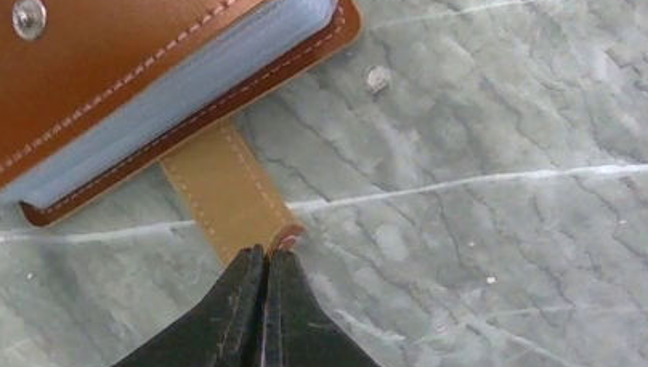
Input: between point 98,53 and point 640,327 which is further from camera
Output: Point 640,327
Input: What depth does the camera see the tan strap near 225,188 at?
Output: 6.8 in
Input: What is the distance between the camera and point 502,109?
Output: 6.3 in
